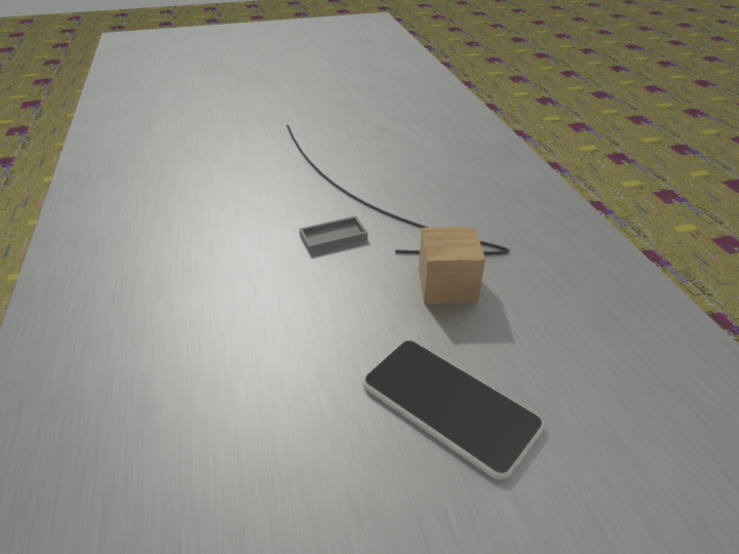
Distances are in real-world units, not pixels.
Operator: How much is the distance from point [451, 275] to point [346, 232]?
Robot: 17 cm
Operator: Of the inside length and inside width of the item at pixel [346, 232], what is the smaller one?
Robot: 3 cm
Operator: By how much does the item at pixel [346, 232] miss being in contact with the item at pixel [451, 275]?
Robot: 8 cm
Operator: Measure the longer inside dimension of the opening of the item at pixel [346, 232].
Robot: 7 cm
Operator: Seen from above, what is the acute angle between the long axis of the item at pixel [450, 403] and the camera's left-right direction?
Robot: 41 degrees
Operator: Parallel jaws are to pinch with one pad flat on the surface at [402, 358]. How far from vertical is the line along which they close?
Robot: 0 degrees
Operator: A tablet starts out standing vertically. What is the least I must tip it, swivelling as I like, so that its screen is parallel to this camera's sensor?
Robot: 40 degrees
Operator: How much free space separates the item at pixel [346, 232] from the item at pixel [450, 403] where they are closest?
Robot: 18 cm
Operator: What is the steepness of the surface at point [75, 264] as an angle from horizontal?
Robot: 0 degrees
